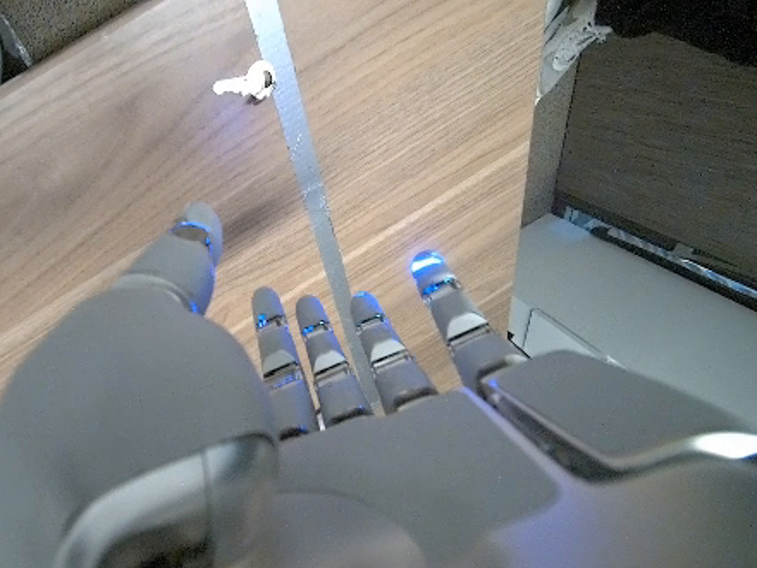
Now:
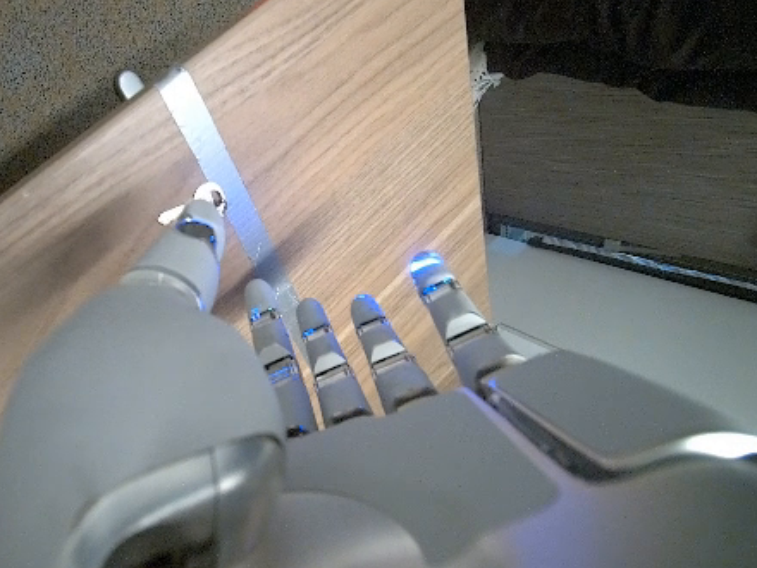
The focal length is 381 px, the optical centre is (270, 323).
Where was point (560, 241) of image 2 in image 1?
[626, 236]
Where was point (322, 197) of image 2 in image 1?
[367, 102]
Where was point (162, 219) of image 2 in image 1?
[216, 88]
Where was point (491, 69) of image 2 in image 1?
[598, 20]
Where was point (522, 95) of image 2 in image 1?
[630, 61]
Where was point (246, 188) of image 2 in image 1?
[297, 76]
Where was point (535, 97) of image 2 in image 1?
[645, 65]
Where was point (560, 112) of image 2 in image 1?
[668, 88]
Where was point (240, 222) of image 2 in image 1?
[285, 109]
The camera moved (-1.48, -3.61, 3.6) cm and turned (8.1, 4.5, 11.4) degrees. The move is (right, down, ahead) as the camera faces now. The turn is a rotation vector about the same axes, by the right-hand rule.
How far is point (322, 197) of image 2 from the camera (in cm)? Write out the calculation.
Match in image 1: (367, 102)
Lens distortion: small, but non-square pixels can throw off triangulation
Depth ≈ 26.9 cm
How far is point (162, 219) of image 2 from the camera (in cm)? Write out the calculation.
Match in image 1: (216, 88)
Lens distortion: small, but non-square pixels can throw off triangulation
Depth ≈ 21.4 cm
